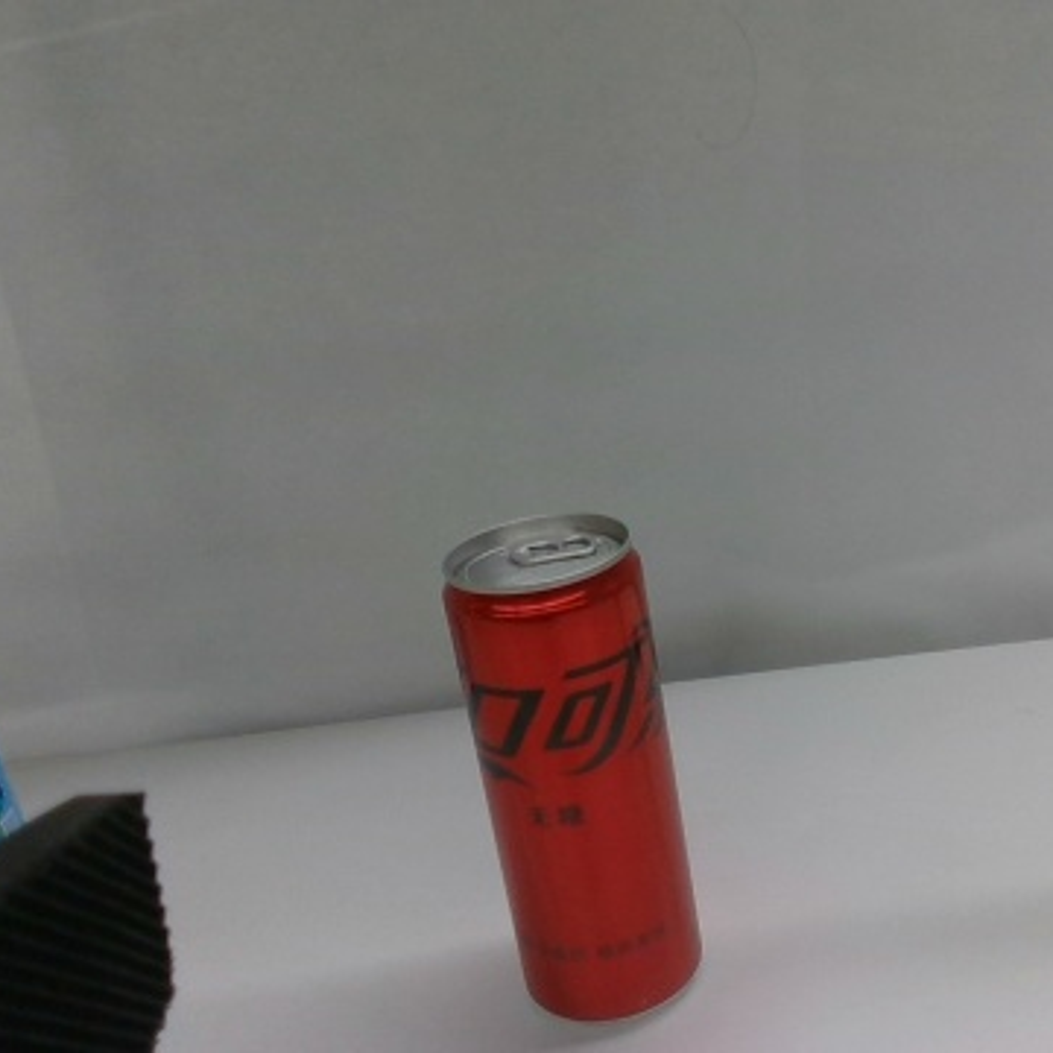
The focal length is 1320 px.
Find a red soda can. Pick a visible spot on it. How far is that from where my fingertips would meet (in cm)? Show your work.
Where the fingertips would meet: pixel (725, 890), depth ≈ 11.9 cm
Red soda can: pixel (574, 779), depth ≈ 36.1 cm
Forward = object depth - fingertip depth = 36.1 - 11.9 = 24.2 cm
Right of the fingertips ≈ -2.6 cm
Down from the fingertips ≈ 3.5 cm
Distance = √(forward² + right² + down²) = √(24.2² + (-2.6)² + 3.5²) = 24.6 cm
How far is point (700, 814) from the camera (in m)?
0.50
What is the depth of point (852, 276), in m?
0.57
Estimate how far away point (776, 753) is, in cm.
53.3
